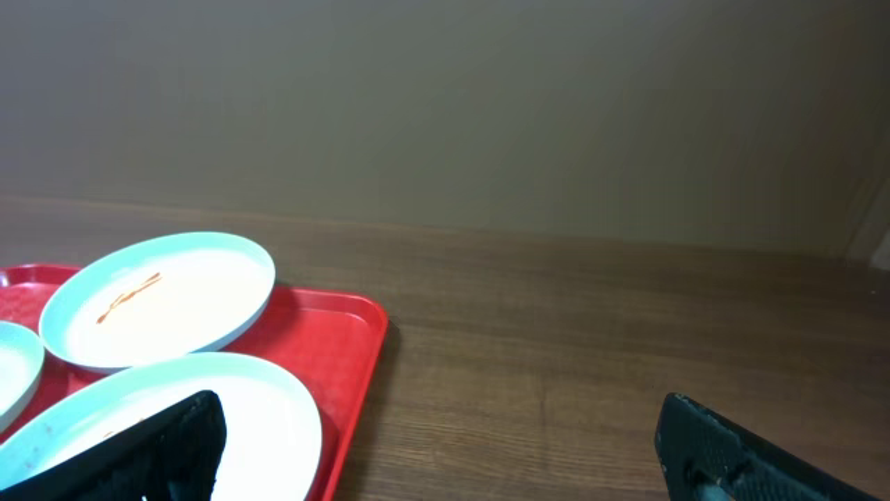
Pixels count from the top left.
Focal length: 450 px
The smeared plate at (168, 298) within 100 centimeters of the fingers' ends? (yes/no) -> yes
